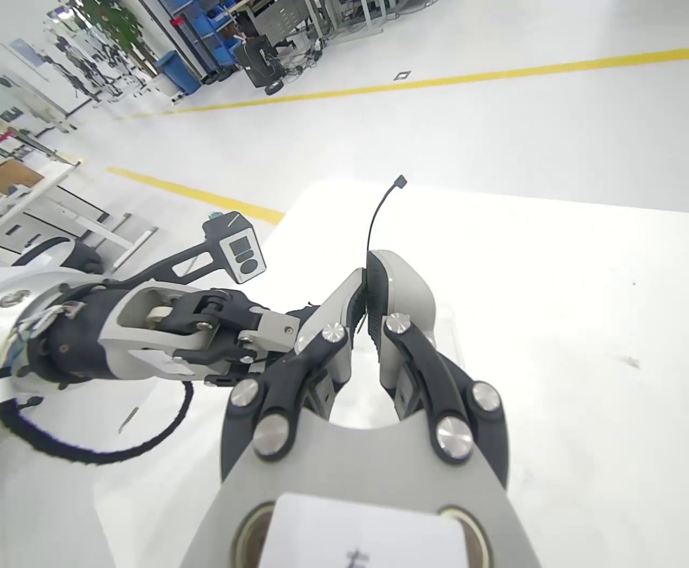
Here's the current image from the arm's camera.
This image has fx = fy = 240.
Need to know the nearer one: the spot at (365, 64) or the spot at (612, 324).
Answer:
The spot at (612, 324)
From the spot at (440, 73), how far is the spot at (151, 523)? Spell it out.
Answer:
Two hundred fifty-five centimetres
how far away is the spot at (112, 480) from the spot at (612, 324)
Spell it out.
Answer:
Sixty-three centimetres
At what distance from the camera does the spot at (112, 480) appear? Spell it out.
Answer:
Thirty-two centimetres
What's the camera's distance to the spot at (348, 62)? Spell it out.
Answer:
Two hundred sixty-six centimetres
